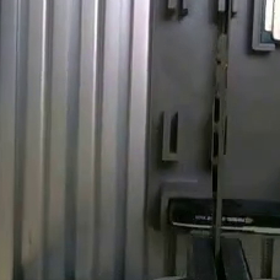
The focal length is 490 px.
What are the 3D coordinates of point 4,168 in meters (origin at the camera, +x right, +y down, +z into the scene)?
(-0.105, 0.022, 0.386)

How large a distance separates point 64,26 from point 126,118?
86 mm

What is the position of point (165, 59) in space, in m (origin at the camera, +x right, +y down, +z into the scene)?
(0.020, -0.062, 0.372)

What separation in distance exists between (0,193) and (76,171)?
6.2 centimetres

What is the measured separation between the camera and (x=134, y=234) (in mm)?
390

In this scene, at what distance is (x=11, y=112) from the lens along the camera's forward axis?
15.01 inches

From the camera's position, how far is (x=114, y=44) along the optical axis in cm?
37.5

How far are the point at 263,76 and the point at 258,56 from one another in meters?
0.017

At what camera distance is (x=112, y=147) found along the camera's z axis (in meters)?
0.383

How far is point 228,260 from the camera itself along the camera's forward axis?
133 millimetres

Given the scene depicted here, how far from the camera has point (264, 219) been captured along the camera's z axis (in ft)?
1.004

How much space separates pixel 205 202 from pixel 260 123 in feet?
0.282

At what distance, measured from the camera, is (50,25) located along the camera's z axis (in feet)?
1.241

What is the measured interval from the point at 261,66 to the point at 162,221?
5.52 inches

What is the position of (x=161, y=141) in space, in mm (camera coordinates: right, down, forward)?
(17, 1, 377)

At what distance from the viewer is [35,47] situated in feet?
1.236

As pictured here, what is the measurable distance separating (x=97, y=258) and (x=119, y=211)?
0.041 metres

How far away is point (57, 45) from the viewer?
0.377 metres
